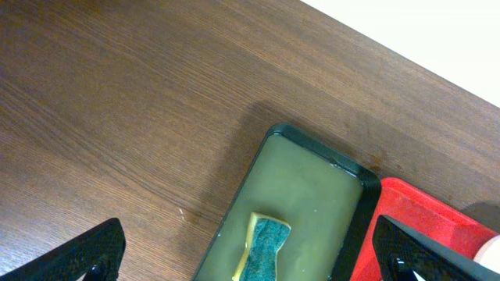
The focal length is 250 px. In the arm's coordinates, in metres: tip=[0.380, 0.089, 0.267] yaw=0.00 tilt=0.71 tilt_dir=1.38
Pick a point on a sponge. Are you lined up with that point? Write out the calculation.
Sponge: at (268, 232)
Going straight down, the gripper lands at: (218, 209)
Gap right in the picture ≈ 0.067 m
Gap up in the picture ≈ -0.029 m
Picture right, in the arm's axes = (cos(yaw), sin(yaw)) = (cos(0.00), sin(0.00)) = (1.000, 0.000)
Picture up, in the arm's axes = (-sin(yaw), cos(yaw)) = (0.000, 1.000)
Move = gap right * picture right + gap up * picture up = 0.067 * (1.000, 0.000) + (-0.029) * (0.000, 1.000) = (0.067, -0.029) m
New position = tip + move = (0.380, 0.089) + (0.067, -0.029) = (0.447, 0.060) m
Distance to move = sqrt(0.067^2 + (-0.029)^2) = 0.073 m
Lined up (within 0.02 m)? 0.073 >= 0.02, so no
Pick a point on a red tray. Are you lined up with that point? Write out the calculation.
Red tray: at (405, 203)
Going straight down, the gripper lands at: (218, 209)
Gap right in the picture ≈ 0.301 m
Gap up in the picture ≈ 0.011 m
Picture right, in the arm's axes = (cos(yaw), sin(yaw)) = (cos(0.00), sin(0.00)) = (1.000, 0.000)
Picture up, in the arm's axes = (-sin(yaw), cos(yaw)) = (0.000, 1.000)
Move = gap right * picture right + gap up * picture up = 0.301 * (1.000, 0.000) + 0.011 * (0.000, 1.000) = (0.301, 0.011) m
New position = tip + move = (0.380, 0.089) + (0.301, 0.011) = (0.681, 0.100) m
Distance to move = sqrt(0.301^2 + 0.011^2) = 0.301 m
Lined up (within 0.02 m)? 0.301 >= 0.02, so no
